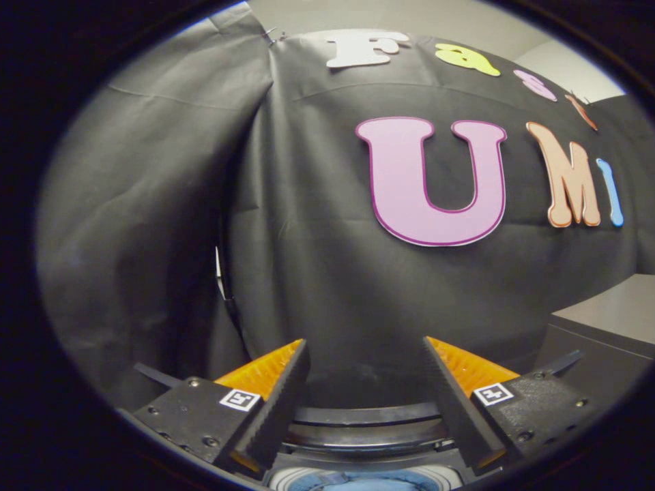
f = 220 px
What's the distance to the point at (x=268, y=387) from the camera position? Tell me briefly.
85 millimetres from the camera.
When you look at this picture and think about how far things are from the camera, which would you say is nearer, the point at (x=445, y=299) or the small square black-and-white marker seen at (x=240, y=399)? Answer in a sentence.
The closer one is the small square black-and-white marker seen at (x=240, y=399).
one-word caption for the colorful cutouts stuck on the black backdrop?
Letters
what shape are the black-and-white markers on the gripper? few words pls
Small squares
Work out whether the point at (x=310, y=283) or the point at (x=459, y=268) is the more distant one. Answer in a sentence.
The point at (x=310, y=283), it's more distant.
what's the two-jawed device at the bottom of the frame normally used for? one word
Gripping
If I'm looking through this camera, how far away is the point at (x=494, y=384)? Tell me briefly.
Depth: 55 millimetres.
